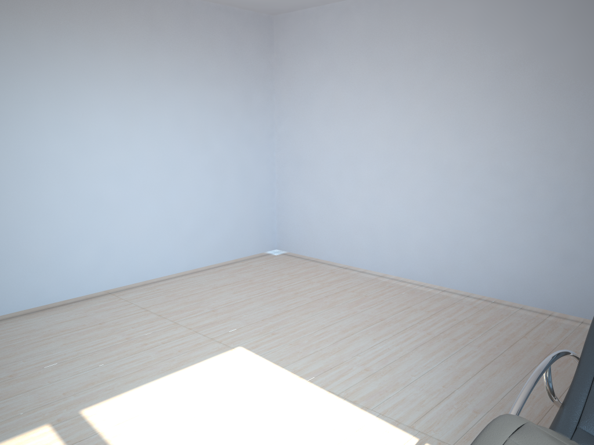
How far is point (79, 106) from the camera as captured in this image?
465 centimetres

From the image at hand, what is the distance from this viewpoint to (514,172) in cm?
450

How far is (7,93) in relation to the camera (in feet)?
13.8

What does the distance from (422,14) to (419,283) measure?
8.67 ft

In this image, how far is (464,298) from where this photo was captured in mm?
4896

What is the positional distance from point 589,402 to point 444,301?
268 centimetres

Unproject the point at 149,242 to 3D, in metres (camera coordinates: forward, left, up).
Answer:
(5.34, 1.53, -0.21)

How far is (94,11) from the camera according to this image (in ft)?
15.2

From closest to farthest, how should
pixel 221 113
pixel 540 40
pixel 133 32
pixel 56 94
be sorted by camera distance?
pixel 540 40
pixel 56 94
pixel 133 32
pixel 221 113

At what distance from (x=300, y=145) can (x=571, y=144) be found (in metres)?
2.99

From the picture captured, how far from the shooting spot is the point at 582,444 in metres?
2.03

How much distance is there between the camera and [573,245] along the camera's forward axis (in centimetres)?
425

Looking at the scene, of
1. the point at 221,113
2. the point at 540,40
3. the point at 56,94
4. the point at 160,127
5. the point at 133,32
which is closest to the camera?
the point at 540,40

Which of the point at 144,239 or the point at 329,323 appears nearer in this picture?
the point at 329,323

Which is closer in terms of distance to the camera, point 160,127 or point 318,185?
point 160,127

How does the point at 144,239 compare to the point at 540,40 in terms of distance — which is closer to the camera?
the point at 540,40

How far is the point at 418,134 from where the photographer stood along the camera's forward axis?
5089mm

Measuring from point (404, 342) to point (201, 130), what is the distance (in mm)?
3192

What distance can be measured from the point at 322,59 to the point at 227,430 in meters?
4.27

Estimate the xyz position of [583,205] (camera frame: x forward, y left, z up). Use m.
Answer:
(4.16, -2.32, 0.13)

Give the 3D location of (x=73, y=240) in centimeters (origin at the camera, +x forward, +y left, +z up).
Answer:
(475, 207, -16)

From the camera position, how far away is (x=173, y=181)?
17.9ft

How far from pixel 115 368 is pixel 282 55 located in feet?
13.7
